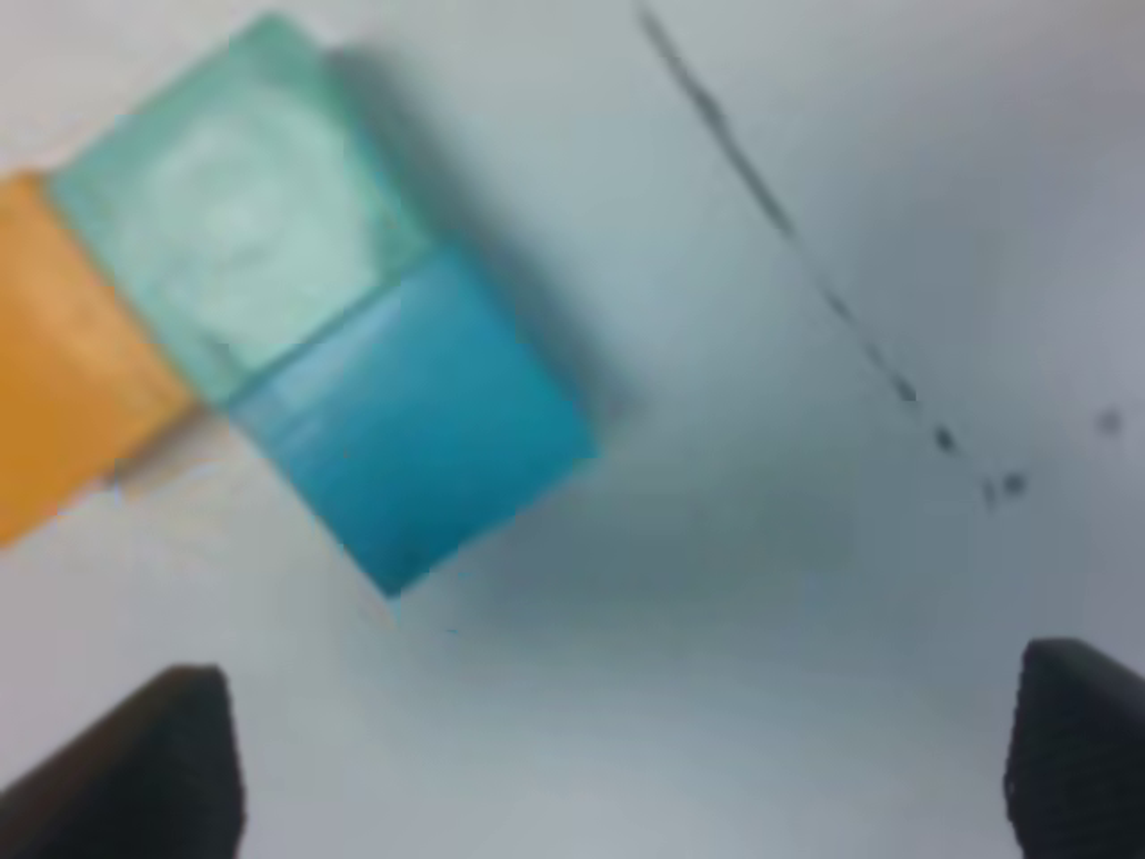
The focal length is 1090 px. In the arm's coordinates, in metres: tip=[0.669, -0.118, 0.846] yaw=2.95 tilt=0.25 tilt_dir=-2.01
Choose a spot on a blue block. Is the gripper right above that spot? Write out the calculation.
Blue block: at (415, 425)
Spot straight below the gripper: (557, 558)
Gap right in the picture ≈ -0.021 m
Gap up in the picture ≈ 0.024 m
Picture right, in the arm's axes = (cos(yaw), sin(yaw)) = (cos(2.95), sin(2.95)) = (-0.982, 0.190)
Picture up, in the arm's axes = (-sin(yaw), cos(yaw)) = (-0.190, -0.982)
Move = gap right × picture right + gap up × picture up = -0.021 × (-0.982, 0.190) + 0.024 × (-0.190, -0.982) = (0.016, -0.028) m
Target = tip + move = (0.669, -0.118) + (0.016, -0.028) = (0.685, -0.146) m
Distance to move = √(0.016² + (-0.028)²) = 0.032 m
Lined up (within 0.02 m)? 0.032 ≥ 0.02, so no
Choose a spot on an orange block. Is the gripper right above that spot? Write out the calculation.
Orange block: at (90, 392)
Spot straight below the gripper: (557, 558)
Gap right in the picture ≈ -0.067 m
Gap up in the picture ≈ 0.029 m
Picture right, in the arm's axes = (cos(yaw), sin(yaw)) = (cos(2.95), sin(2.95)) = (-0.982, 0.190)
Picture up, in the arm's axes = (-sin(yaw), cos(yaw)) = (-0.190, -0.982)
Move = gap right × picture right + gap up × picture up = -0.067 × (-0.982, 0.190) + 0.029 × (-0.190, -0.982) = (0.060, -0.041) m
Target = tip + move = (0.669, -0.118) + (0.060, -0.041) = (0.729, -0.159) m
Distance to move = √(0.060² + (-0.041)²) = 0.073 m
Lined up (within 0.02 m)? 0.073 ≥ 0.02, so no
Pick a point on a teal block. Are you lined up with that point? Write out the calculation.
Teal block: at (240, 206)
Spot straight below the gripper: (557, 558)
Gap right in the picture ≈ -0.044 m
Gap up in the picture ≈ 0.055 m
Picture right, in the arm's axes = (cos(yaw), sin(yaw)) = (cos(2.95), sin(2.95)) = (-0.982, 0.190)
Picture up, in the arm's axes = (-sin(yaw), cos(yaw)) = (-0.190, -0.982)
Move = gap right × picture right + gap up × picture up = -0.044 × (-0.982, 0.190) + 0.055 × (-0.190, -0.982) = (0.033, -0.062) m
Target = tip + move = (0.669, -0.118) + (0.033, -0.062) = (0.702, -0.180) m
Distance to move = √(0.033² + (-0.062)²) = 0.070 m
Lined up (within 0.02 m)? 0.070 ≥ 0.02, so no
